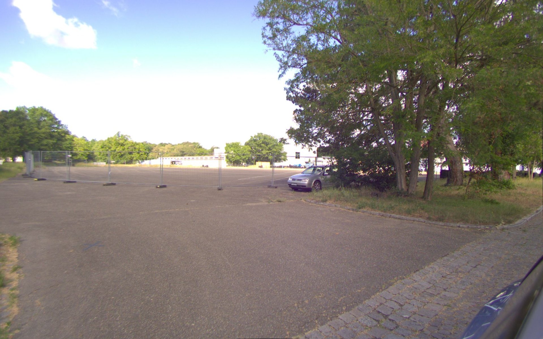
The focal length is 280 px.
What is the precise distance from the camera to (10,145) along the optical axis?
56641mm

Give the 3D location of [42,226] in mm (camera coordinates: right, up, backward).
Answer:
(-5175, -1328, -6450)

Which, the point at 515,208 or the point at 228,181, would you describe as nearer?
the point at 515,208

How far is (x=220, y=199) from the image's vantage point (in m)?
11.6

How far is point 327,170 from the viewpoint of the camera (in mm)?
14234

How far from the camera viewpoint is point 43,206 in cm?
904

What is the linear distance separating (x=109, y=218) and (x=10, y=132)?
69.7m

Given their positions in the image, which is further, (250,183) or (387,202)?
(250,183)

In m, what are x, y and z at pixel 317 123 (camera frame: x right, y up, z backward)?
(2.30, 1.92, -13.09)

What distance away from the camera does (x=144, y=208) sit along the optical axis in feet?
29.3

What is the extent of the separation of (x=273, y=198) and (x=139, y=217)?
19.6 feet

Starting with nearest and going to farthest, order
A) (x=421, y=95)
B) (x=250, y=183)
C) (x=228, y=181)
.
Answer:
(x=421, y=95)
(x=250, y=183)
(x=228, y=181)

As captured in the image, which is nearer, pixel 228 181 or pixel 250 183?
pixel 250 183

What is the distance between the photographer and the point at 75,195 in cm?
1176

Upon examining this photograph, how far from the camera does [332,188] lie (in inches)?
499

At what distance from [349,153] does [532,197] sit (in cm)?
830

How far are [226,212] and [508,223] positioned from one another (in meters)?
7.86

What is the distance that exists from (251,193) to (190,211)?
567 centimetres

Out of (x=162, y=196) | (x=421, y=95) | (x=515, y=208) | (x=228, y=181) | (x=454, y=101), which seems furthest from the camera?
(x=228, y=181)

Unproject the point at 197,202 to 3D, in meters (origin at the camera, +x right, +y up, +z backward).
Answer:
(-2.64, -1.31, -10.53)

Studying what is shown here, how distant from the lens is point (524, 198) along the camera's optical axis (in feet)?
39.3

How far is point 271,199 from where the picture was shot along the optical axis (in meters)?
12.0

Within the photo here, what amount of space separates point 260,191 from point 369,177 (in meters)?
5.69
